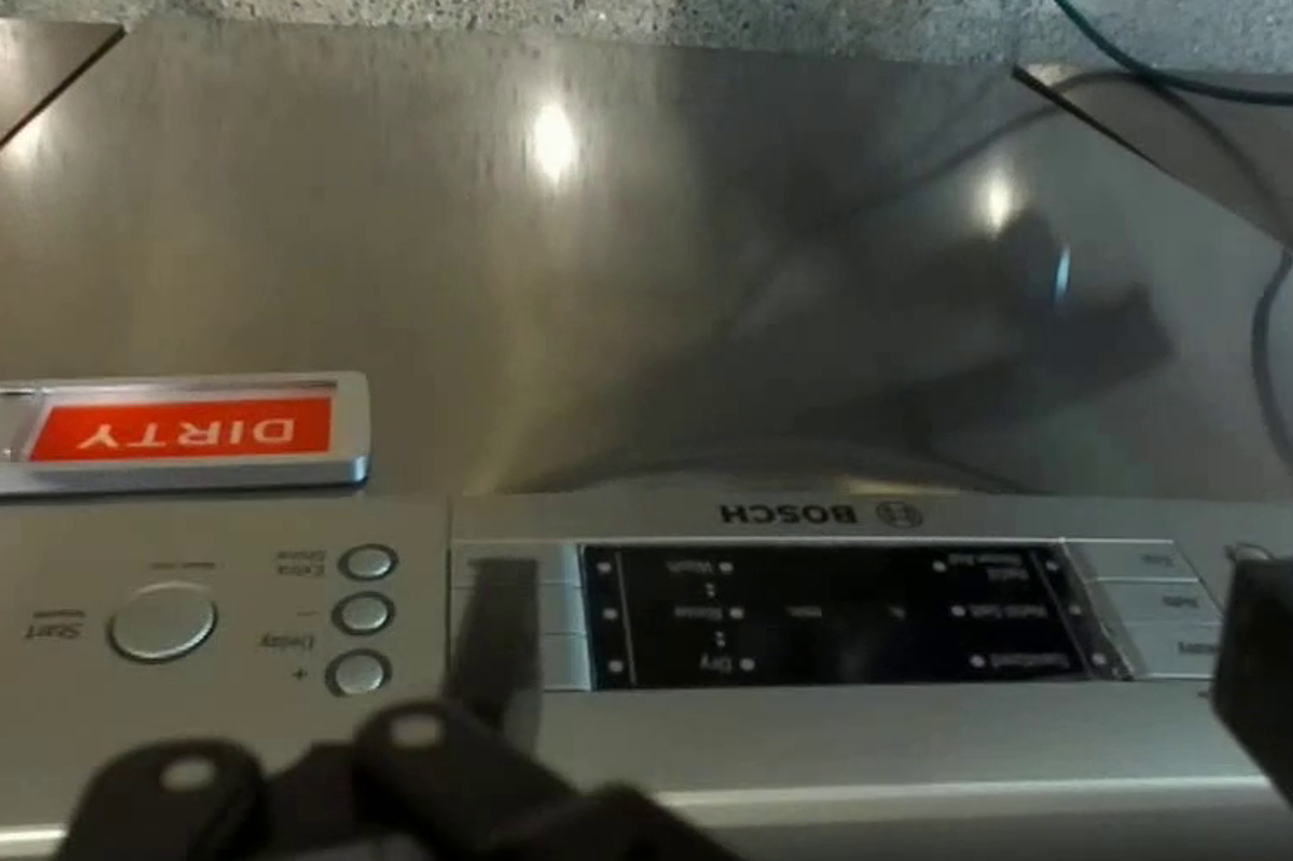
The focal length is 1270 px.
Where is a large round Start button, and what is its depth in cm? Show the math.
Position in the image: (163, 622)
Endpoints: (106, 624), (216, 624)
Span in the image = 216 − 106 = 110 px
True span ≈ 2.3 cm
Depth = focal length × true span ÷ span in the image = 1270 × 2.3 ÷ 110 = 26.6 cm
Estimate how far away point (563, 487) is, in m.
0.337
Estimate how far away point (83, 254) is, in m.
0.461
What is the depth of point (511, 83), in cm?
76.1
